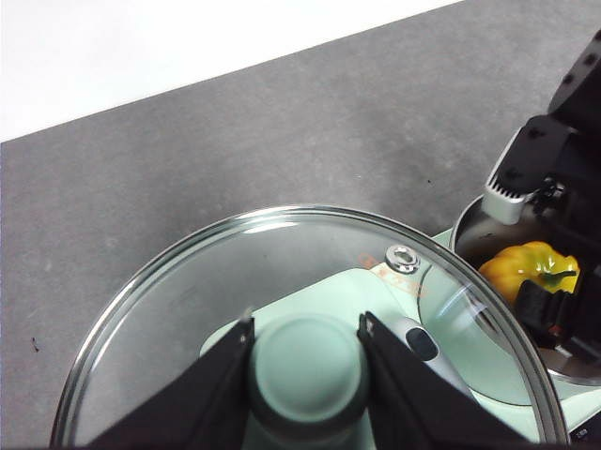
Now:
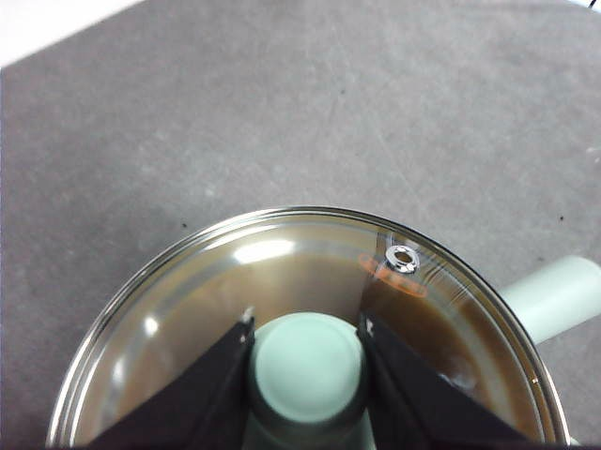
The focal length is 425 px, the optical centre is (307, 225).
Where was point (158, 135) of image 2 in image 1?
[418, 118]
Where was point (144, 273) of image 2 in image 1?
moved
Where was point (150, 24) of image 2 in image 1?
[420, 36]
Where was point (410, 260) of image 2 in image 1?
moved
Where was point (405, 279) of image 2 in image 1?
moved
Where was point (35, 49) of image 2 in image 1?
[341, 36]
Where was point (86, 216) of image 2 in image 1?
[369, 157]
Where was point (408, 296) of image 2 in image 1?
moved
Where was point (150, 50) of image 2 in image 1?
[419, 56]
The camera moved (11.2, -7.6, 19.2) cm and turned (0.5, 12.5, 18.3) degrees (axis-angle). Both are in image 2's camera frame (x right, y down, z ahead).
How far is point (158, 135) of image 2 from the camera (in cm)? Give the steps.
Match in image 1: (418, 118)
Lens distortion: small
With the camera's turn undone = (418, 118) rotated by (-0.5, -12.5, -18.3) degrees = (287, 110)
Disparity in x = 287 - 158 = 129 px
Pixels from centre = 287 - 307 = -20 px
Depth = (focal length * move right - pixels from centre * move ahead) / disparity = (425 * 11.2 - (-20) * 19.2) / 129 = (4760 - (-384)) / 129 = 5144 / 129 = 39.9 cm
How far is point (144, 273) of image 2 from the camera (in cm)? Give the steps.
Match in image 1: it moved, so can't triangulate
Depth ~ 15.7 cm
